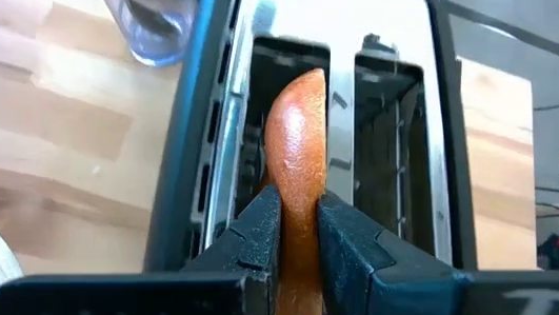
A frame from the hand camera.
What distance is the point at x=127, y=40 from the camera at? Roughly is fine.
about 29 cm
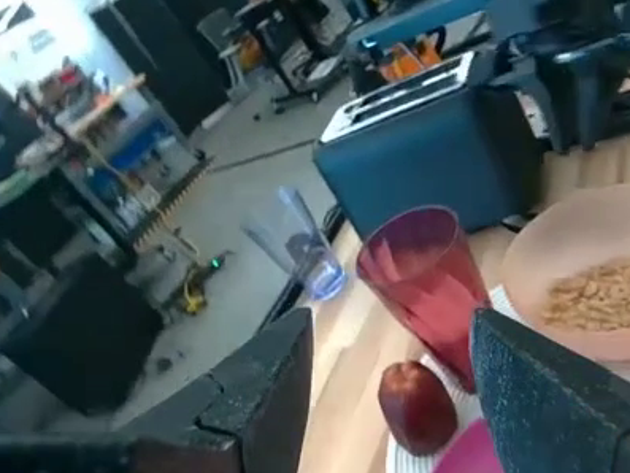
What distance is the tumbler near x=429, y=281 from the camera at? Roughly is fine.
about 37 cm
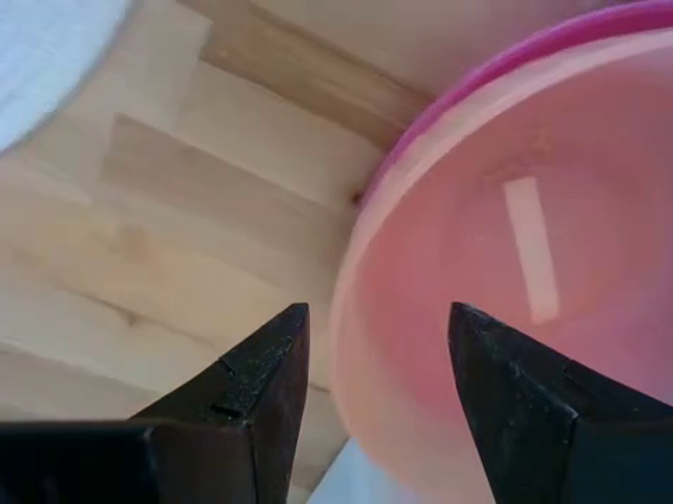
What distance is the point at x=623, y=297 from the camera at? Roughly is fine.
about 20 cm
